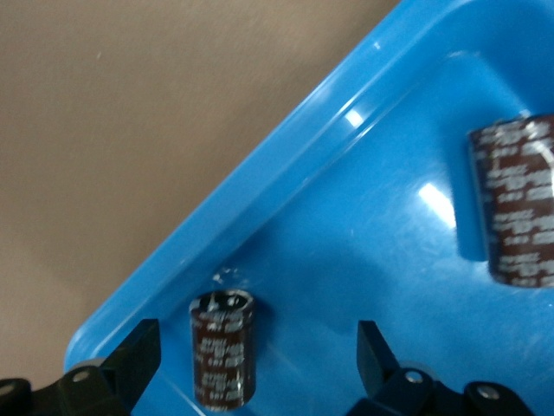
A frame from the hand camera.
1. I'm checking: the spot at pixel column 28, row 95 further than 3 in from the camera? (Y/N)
Y
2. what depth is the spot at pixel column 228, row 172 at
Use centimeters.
15.7 cm
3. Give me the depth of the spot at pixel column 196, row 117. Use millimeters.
155 mm
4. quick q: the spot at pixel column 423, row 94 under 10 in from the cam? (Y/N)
Y
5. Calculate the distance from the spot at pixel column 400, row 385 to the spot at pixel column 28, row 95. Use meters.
0.204 m
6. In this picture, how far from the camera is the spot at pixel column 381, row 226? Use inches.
5.9 in
